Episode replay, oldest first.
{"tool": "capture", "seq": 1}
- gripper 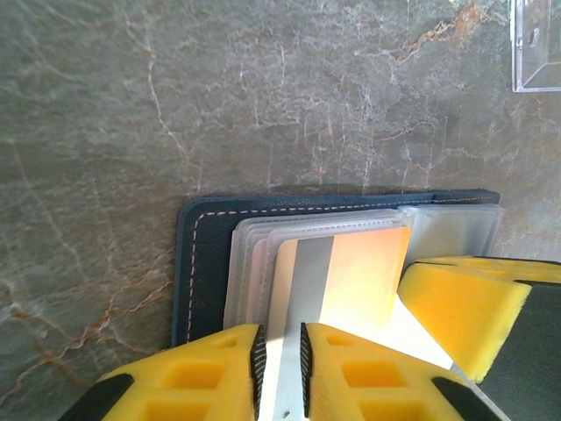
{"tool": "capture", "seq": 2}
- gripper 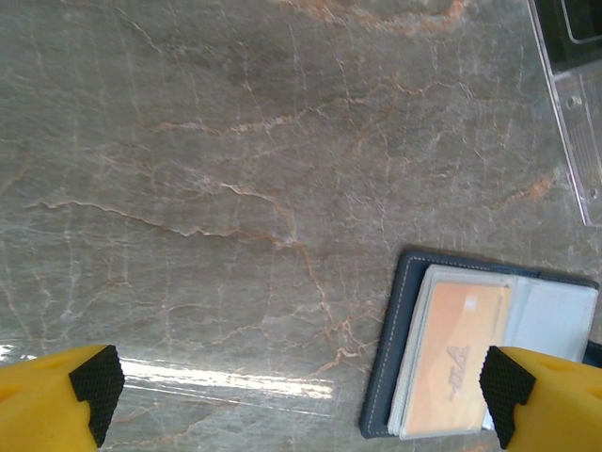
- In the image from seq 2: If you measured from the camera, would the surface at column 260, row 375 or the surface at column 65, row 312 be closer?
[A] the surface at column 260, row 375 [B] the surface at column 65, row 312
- [B]
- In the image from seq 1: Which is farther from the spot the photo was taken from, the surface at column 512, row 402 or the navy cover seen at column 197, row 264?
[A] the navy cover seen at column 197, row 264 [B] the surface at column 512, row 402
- [B]
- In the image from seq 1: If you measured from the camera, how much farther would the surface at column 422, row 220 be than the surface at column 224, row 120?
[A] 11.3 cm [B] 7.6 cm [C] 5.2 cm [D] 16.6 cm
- [C]
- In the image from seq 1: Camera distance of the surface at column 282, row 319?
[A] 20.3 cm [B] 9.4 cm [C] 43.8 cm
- [B]
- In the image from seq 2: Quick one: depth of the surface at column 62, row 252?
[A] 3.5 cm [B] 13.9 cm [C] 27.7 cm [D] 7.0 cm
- [B]
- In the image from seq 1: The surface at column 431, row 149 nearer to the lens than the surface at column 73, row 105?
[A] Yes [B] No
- [B]
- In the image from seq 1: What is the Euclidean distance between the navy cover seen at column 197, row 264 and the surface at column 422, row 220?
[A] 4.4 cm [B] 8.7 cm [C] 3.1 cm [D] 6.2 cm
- [B]
